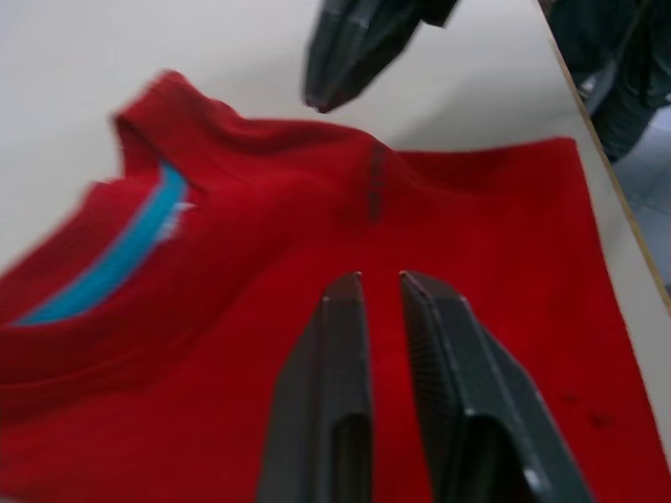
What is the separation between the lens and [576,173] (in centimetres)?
19.4

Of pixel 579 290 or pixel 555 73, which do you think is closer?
pixel 579 290

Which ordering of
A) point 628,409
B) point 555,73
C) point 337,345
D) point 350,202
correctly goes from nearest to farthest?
point 337,345 < point 628,409 < point 350,202 < point 555,73

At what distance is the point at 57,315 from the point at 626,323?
0.200m

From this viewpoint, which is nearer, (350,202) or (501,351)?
(501,351)

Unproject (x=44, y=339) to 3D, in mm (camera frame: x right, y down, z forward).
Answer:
(-98, 30, 137)

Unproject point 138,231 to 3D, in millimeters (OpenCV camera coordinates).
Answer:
(-81, -8, 168)

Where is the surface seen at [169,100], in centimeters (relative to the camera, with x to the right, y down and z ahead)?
(-8.6, -7.8, 21.2)

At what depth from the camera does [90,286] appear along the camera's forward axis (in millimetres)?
153

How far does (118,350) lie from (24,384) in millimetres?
29

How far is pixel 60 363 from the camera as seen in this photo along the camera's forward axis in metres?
0.134

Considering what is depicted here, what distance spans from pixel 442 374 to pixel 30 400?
0.134 metres

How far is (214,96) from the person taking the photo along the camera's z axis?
0.239 metres

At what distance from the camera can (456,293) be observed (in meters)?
0.078

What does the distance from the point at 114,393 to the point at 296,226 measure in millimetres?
87

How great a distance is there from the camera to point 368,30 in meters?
0.142

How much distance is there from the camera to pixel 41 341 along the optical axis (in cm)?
13.6

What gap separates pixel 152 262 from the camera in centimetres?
15.8

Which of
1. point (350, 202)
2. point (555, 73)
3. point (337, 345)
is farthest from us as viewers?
point (555, 73)

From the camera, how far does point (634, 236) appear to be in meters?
0.172

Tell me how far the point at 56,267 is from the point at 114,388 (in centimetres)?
6.0

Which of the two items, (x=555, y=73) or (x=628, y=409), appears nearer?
(x=628, y=409)
